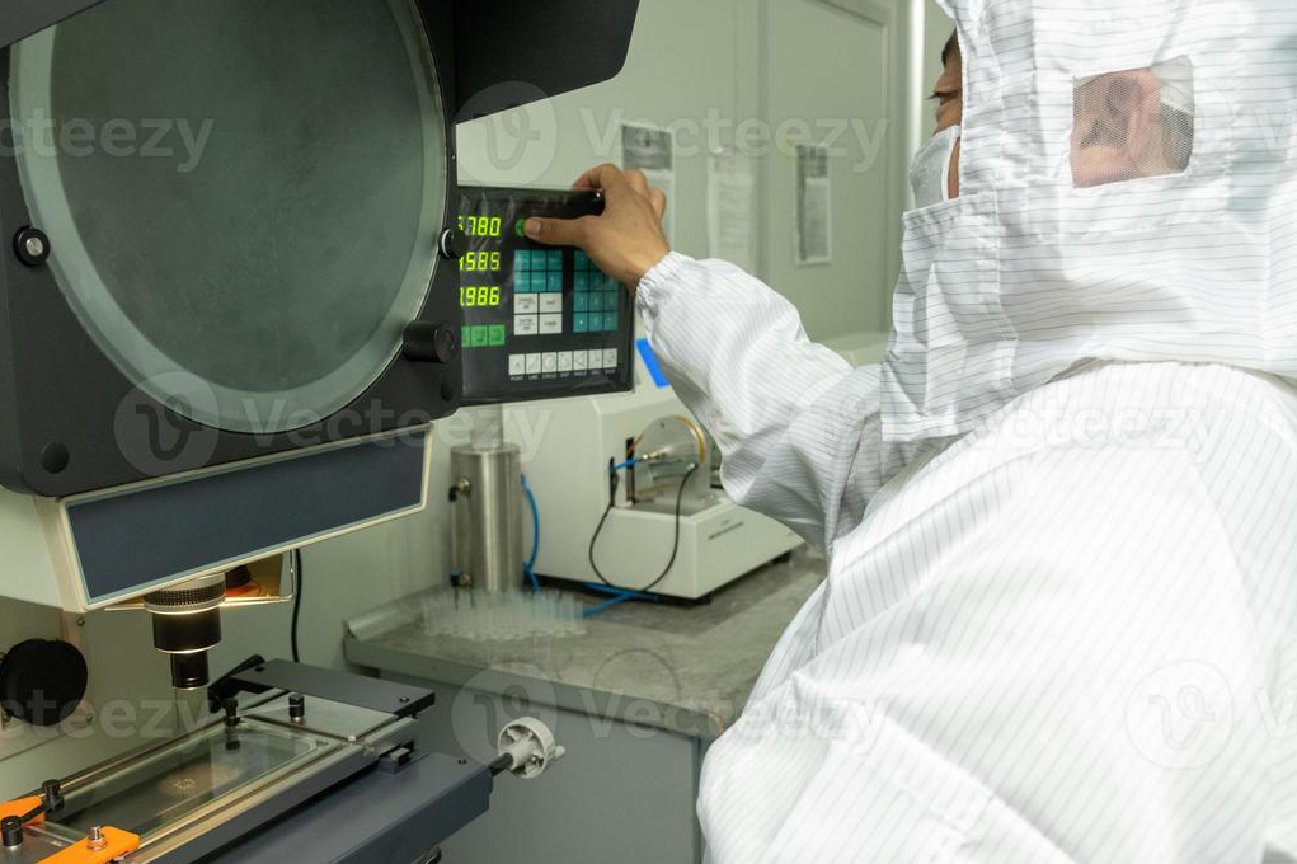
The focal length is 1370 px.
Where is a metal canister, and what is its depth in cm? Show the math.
Location: (485, 519)
Edges: (484, 447), (489, 591)
Apparent span = √((489 − 484)² + (591 − 447)²) = 144 px
Actual span ≈ 18.9 cm
Distance = focal length × actual span / apparent span = 1370 × 18.9 / 144 = 179.8 cm
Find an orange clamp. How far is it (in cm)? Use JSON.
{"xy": [80, 859], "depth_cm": 97.9}
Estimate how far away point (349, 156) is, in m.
1.01
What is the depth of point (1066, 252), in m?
0.87
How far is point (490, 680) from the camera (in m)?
1.63
